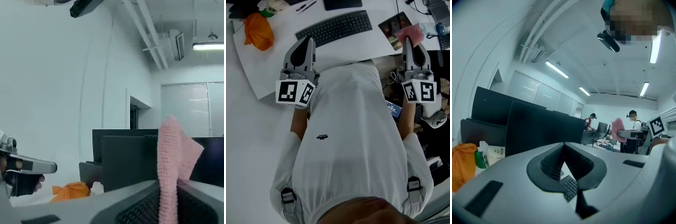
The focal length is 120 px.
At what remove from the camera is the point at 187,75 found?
2.53m

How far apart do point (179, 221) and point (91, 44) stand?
60.94 inches

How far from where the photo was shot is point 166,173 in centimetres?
8.4

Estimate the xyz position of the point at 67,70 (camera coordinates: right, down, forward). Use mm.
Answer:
(-403, -353, 1111)

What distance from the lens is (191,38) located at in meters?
2.40

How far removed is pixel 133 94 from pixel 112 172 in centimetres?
178.0

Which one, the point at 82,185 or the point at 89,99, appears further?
the point at 89,99

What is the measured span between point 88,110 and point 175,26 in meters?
2.67

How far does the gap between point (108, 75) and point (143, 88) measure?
118.6 cm

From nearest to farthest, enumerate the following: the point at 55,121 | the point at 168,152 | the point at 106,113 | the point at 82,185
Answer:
1. the point at 168,152
2. the point at 82,185
3. the point at 55,121
4. the point at 106,113

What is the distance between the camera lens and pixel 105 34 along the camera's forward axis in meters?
1.55

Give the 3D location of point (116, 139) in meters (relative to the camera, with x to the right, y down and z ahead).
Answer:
(0.016, 0.109, 0.499)

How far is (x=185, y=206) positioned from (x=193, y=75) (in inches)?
124.92

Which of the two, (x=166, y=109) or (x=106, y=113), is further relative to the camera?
(x=166, y=109)

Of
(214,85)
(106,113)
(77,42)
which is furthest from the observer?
(214,85)

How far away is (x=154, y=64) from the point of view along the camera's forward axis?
121.15 inches

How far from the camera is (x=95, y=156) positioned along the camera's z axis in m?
0.89

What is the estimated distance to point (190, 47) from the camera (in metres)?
2.49

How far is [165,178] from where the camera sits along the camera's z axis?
0.08 m

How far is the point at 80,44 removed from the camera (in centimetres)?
122.6

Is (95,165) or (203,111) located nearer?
(95,165)

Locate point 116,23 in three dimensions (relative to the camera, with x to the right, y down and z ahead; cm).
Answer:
(-4.4, -134.8, 174.9)

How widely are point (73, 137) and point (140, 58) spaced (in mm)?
2120
